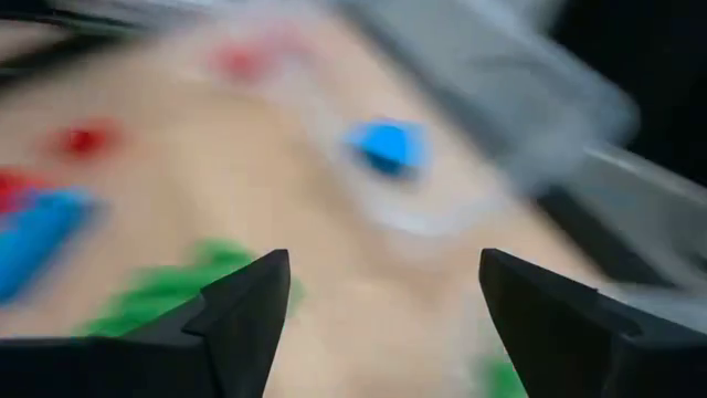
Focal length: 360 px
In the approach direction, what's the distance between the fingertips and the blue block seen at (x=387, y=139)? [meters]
About 0.289 m
